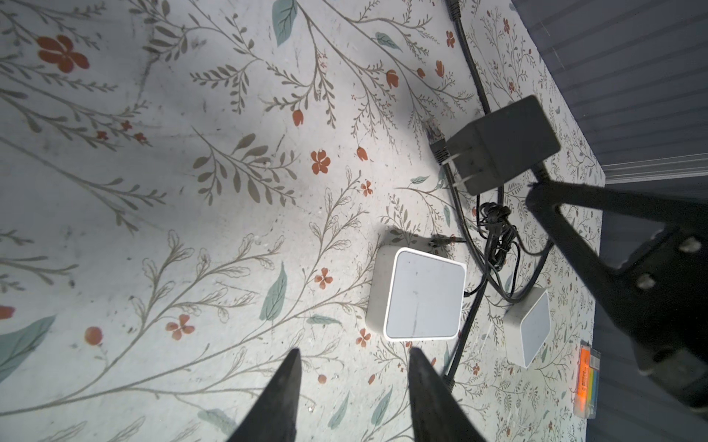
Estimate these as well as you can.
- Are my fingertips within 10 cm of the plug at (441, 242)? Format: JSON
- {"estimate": false}
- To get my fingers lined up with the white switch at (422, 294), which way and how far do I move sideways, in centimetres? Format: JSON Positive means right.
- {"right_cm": 6.1}
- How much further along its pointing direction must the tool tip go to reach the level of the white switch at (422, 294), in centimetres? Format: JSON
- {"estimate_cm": 10.3}
